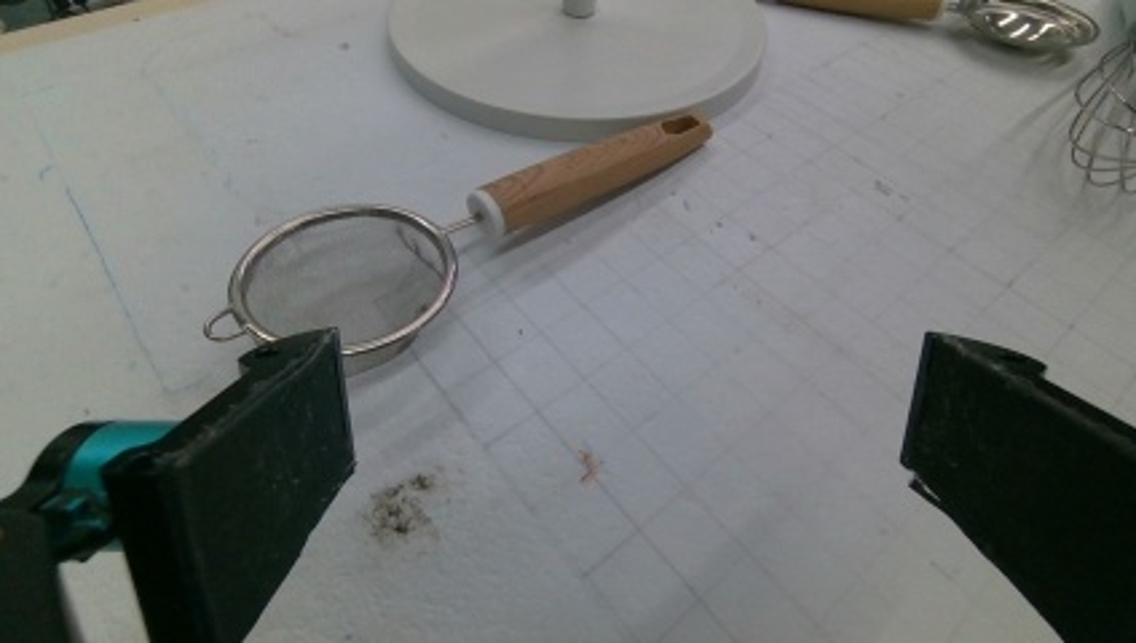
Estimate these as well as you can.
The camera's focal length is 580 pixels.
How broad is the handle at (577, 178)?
2.0 centimeters
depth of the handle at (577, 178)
22.4 centimeters
